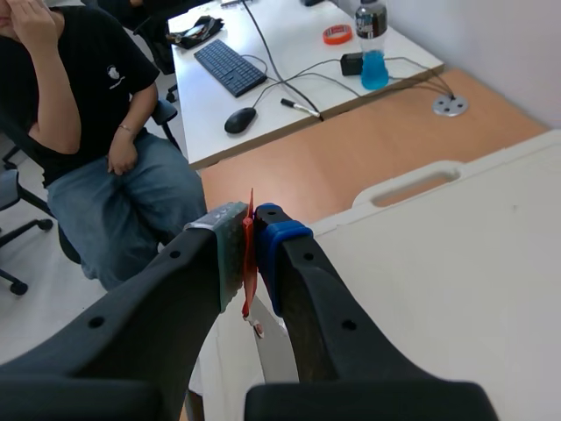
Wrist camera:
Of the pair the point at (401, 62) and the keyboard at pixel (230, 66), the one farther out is the keyboard at pixel (230, 66).
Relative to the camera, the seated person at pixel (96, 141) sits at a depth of 42.7 inches.
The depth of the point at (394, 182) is 16.0 inches.
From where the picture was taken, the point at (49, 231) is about 75.2 inches away.
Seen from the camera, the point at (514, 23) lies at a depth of 25.3 inches.
